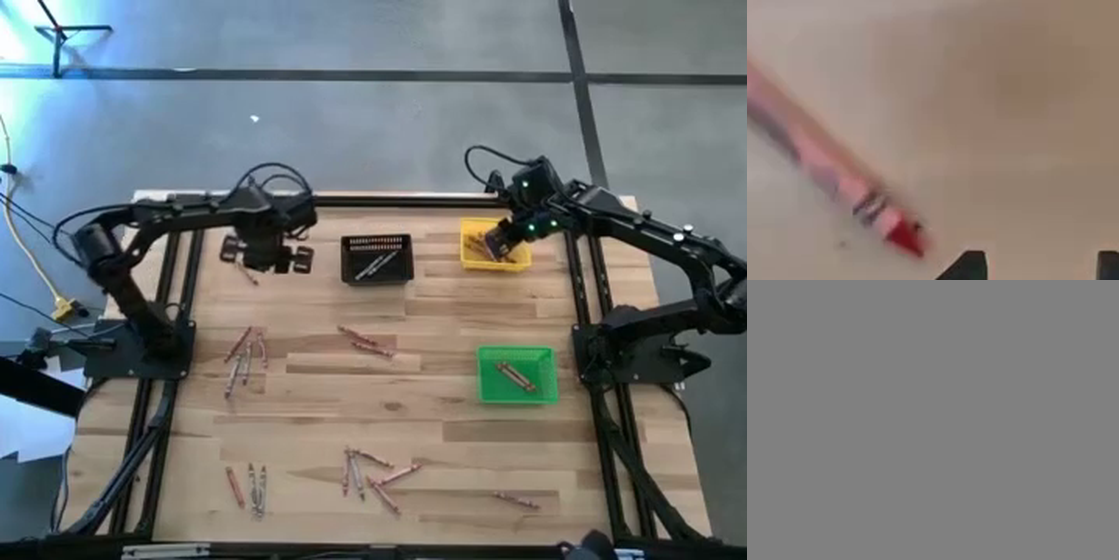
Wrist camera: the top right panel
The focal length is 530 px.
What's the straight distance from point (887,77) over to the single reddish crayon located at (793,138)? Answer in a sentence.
Taking depth into account, point (887,77) and the single reddish crayon located at (793,138) are 3.5 cm apart.
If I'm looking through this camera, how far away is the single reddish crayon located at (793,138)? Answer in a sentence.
The depth of the single reddish crayon located at (793,138) is 15.9 cm.
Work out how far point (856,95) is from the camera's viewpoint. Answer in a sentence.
The depth of point (856,95) is 15.1 cm.
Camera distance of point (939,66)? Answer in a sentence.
The camera's distance to point (939,66) comes out to 14.4 cm.
